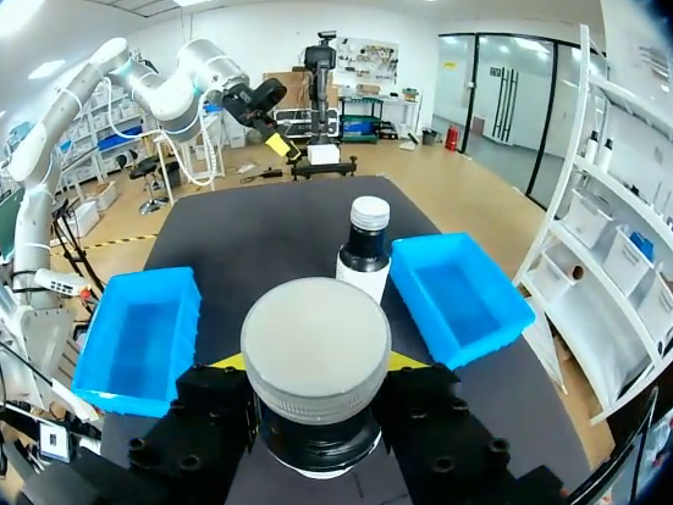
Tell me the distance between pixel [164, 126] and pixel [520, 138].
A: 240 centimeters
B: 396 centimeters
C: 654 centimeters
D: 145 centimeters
B
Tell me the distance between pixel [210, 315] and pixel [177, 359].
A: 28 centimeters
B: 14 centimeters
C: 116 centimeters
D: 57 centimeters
B
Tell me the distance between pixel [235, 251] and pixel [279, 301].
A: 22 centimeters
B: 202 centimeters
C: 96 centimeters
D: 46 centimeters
D
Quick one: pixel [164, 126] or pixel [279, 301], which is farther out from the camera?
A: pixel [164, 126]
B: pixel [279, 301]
A
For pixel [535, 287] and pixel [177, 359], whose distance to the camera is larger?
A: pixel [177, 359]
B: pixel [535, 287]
B
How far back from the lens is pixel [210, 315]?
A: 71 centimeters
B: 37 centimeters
B
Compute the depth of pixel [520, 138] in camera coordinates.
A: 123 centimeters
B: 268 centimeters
B
